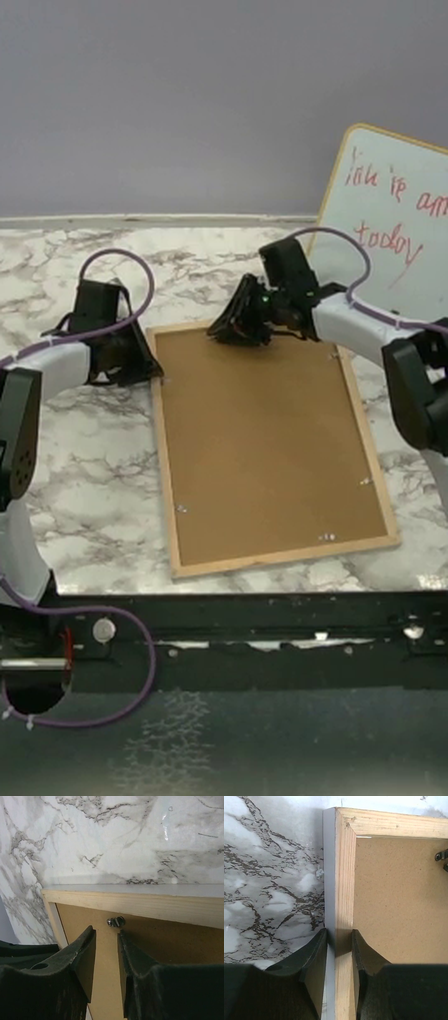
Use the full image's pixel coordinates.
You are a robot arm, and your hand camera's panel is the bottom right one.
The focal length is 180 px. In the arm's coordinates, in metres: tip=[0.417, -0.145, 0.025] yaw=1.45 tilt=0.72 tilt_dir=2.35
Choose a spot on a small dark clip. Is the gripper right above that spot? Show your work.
Small dark clip: at (444, 854)
Spot straight below the gripper: (339, 933)
Gap right in the image ≈ 0.107 m
Gap up in the image ≈ 0.060 m
Image right, in the arm's axes = (cos(yaw), sin(yaw)) = (cos(1.45), sin(1.45)) = (0.121, 0.993)
Image up, in the arm's axes = (-sin(yaw), cos(yaw)) = (-0.993, 0.121)
Move = gap right × image right + gap up × image up = 0.107 × (0.121, 0.993) + 0.060 × (-0.993, 0.121) = (-0.047, 0.114) m
New position = tip + move = (0.417, -0.145) + (-0.047, 0.114) = (0.370, -0.031) m
Length of the move = √((-0.047)² + 0.114²) = 0.123 m
Lined up (within 0.02 m)? 0.123 ≥ 0.02, so no
